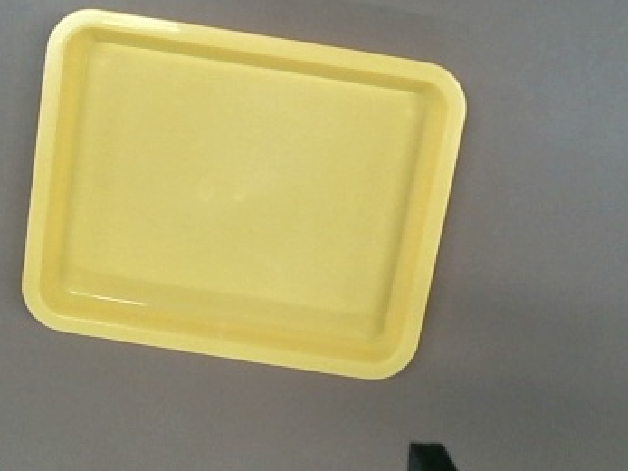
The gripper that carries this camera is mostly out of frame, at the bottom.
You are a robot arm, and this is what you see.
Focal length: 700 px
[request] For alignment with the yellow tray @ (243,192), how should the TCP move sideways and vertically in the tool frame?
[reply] 0.2 inches right; 0.7 inches up.
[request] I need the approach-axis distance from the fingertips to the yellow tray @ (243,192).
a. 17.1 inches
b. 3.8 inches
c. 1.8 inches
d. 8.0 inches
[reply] a. 17.1 inches
